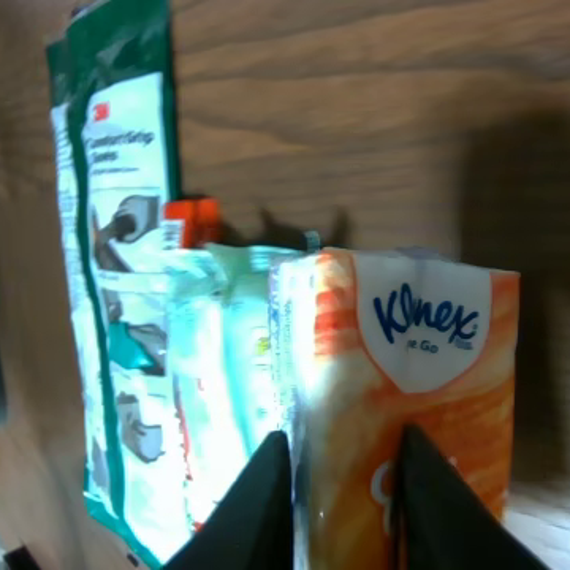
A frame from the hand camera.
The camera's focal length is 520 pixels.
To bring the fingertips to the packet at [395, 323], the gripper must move 0.011 m right, 0.029 m up and 0.004 m forward.
